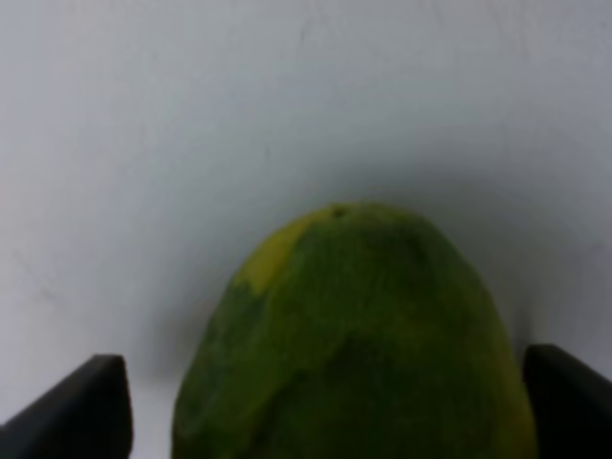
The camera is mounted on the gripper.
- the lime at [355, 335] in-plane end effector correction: Right 0.1 inches, then up 1.1 inches
